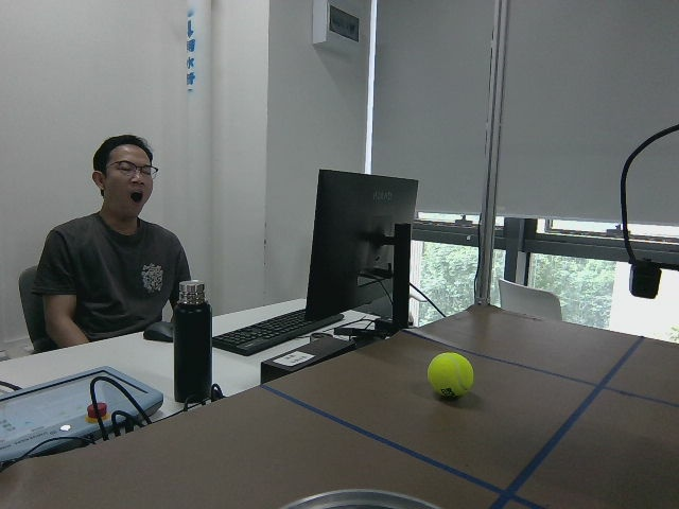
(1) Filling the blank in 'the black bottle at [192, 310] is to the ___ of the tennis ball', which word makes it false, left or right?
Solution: Right
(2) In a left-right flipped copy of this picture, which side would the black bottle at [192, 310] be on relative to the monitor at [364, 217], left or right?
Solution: Right
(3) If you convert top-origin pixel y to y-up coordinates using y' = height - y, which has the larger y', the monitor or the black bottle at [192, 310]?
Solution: The monitor
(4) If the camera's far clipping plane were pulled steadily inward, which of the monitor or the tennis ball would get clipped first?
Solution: The monitor
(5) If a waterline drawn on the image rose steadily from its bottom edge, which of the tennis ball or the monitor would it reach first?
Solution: The tennis ball
